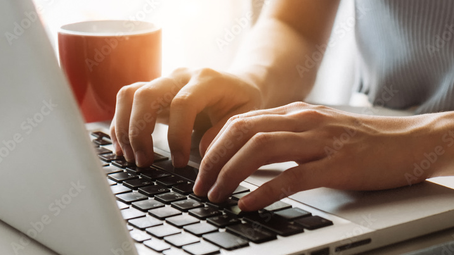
[request] Please report the distance between the lens and the orange mug.
[reply] Roughly 82 centimeters from the viewpoint.
[request] What's the length of the vector from the orange mug @ column 107, row 61 to the laptop keyboard @ column 190, row 213?
[reply] Looks like 29 centimeters.
[request] camera to point column 45, row 66 longer than camera to the laptop keyboard? Yes or no?
[reply] no
[request] Tell me the distance between the camera and point column 430, row 62.
[reply] It's 95 centimeters away.
[request] Tell me the distance between the camera and point column 19, row 47.
[reply] About 45 centimeters.
[request] Report the point-to-point distance between point column 368, row 177 and point column 19, row 47.
[reply] They're about 26 centimeters apart.
